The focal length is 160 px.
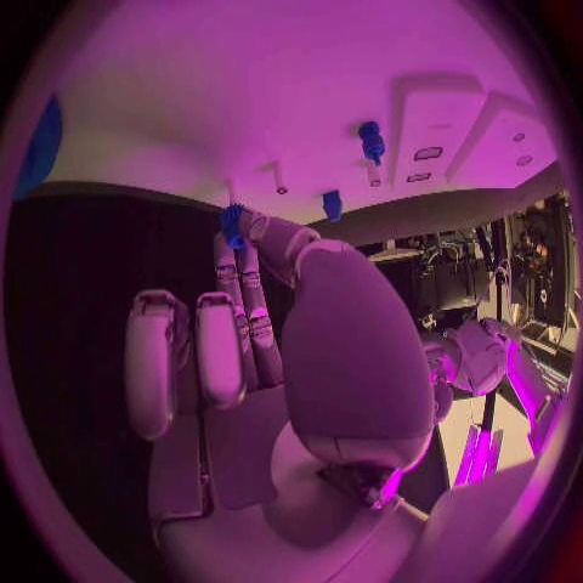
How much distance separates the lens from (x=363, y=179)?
0.14 meters

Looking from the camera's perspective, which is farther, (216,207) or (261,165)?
(216,207)

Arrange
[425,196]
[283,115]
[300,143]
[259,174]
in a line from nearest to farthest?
[283,115] → [300,143] → [259,174] → [425,196]

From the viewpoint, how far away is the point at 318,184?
143 millimetres

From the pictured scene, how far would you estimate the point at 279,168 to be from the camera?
110mm

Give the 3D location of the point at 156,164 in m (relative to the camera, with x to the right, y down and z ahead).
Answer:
(-0.081, -0.063, 0.070)

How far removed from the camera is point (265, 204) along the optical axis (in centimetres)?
16.8

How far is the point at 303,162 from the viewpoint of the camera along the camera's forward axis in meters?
0.11

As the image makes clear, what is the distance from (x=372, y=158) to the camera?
0.267 feet

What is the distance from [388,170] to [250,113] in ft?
0.40

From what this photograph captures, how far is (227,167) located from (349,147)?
0.284ft

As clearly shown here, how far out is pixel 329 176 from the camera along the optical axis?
0.13 metres

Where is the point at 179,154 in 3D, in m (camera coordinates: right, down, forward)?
(-0.065, -0.065, 0.072)

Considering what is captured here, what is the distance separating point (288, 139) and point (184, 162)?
0.07 metres

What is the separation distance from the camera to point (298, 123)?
0.07m

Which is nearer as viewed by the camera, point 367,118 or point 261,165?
point 367,118

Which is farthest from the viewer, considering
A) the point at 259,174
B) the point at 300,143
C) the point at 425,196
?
the point at 425,196

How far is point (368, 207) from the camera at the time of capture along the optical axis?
0.693 feet

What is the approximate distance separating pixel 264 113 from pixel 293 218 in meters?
0.16

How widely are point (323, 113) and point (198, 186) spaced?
9.9 cm

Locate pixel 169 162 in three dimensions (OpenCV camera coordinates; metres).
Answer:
(-0.073, -0.064, 0.074)

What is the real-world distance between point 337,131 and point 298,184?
0.06 m

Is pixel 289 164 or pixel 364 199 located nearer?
pixel 289 164
